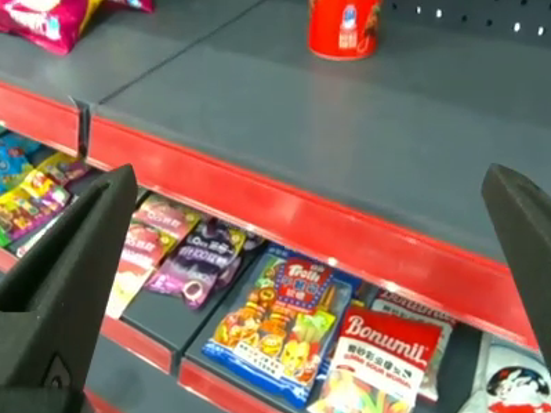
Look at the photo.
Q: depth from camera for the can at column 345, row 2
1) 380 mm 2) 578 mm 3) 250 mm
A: 1
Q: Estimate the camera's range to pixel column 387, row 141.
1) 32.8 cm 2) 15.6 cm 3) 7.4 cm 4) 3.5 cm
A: 1
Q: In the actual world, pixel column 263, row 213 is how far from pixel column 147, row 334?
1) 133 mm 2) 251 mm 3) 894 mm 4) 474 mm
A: 4
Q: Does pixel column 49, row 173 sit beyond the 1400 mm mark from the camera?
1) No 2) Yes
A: 1
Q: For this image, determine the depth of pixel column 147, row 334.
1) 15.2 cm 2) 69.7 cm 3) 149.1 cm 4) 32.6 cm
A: 2
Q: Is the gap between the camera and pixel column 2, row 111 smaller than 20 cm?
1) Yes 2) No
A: 2
